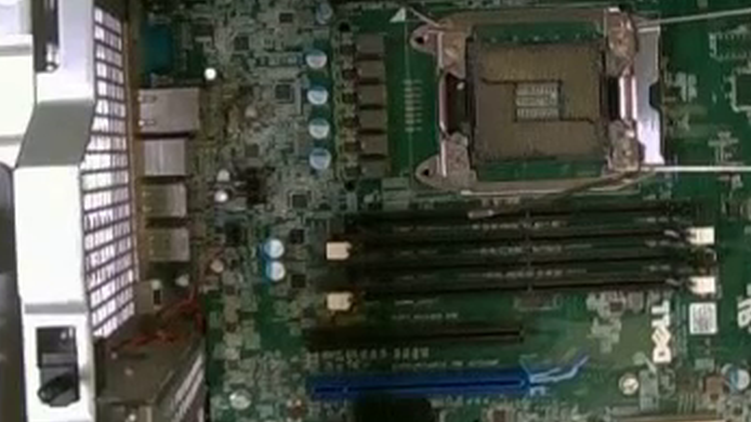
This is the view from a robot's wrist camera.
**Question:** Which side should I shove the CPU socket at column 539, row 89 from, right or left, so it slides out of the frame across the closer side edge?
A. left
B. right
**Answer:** A

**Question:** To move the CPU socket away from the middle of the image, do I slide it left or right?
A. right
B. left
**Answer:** A

